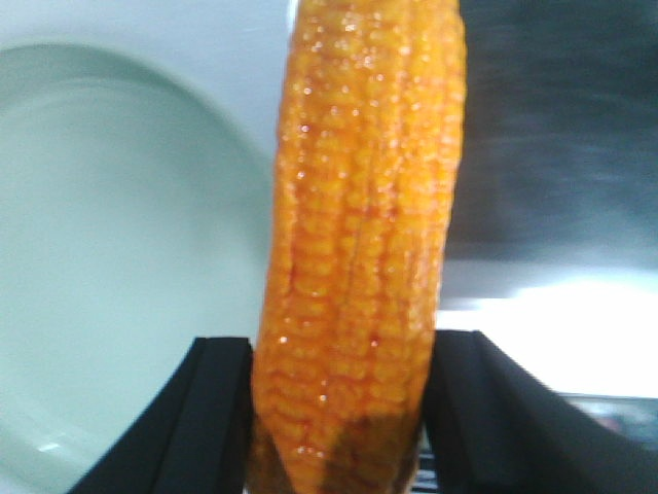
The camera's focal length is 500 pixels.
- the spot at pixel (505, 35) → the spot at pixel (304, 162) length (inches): 3.5
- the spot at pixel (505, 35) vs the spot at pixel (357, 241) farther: spot at pixel (505, 35)
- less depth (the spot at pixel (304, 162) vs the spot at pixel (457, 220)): spot at pixel (304, 162)
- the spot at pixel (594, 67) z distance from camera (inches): 5.9
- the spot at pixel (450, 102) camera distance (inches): 4.1
